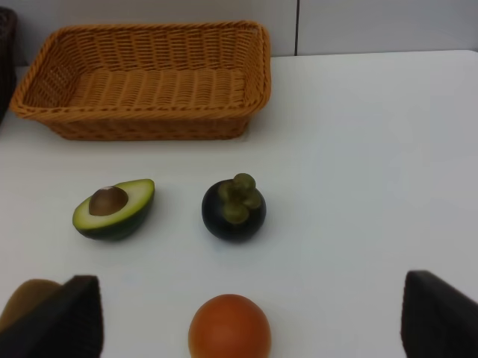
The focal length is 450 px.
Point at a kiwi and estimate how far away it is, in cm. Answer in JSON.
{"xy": [23, 297], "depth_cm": 36.9}
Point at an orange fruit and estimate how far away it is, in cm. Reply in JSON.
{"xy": [228, 330], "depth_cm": 33.2}
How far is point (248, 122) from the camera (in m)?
0.54
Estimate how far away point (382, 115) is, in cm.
57.7
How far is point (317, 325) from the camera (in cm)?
38.9
